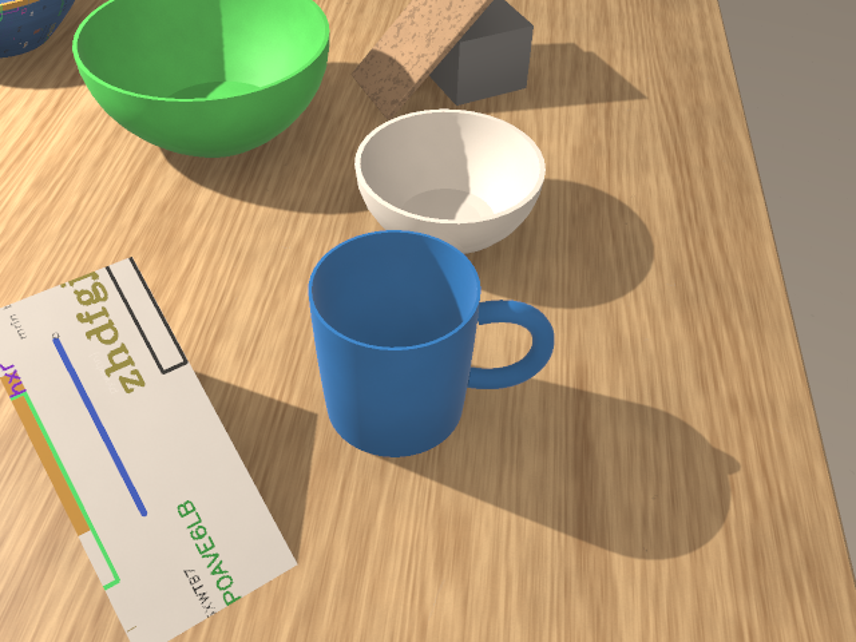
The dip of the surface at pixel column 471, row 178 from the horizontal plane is 44°.
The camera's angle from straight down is 44°.
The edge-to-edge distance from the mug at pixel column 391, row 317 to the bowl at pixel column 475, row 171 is 4.8 cm.
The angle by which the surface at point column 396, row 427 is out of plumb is 3°.
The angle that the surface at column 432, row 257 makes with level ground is 89°.
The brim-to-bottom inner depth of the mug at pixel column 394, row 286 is 7.4 cm.
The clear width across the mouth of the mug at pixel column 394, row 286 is 7.0 cm.
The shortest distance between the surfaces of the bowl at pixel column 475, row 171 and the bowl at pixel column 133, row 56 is 5.1 cm.
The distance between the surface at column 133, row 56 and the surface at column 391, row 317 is 28.9 cm.
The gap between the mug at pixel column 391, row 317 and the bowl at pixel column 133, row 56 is 14.9 cm.
